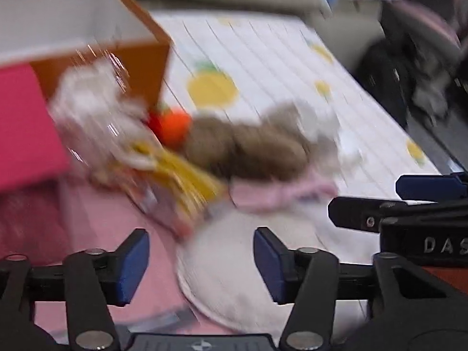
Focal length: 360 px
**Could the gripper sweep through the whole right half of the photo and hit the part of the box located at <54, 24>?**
No

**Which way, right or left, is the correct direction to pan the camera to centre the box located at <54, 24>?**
Left

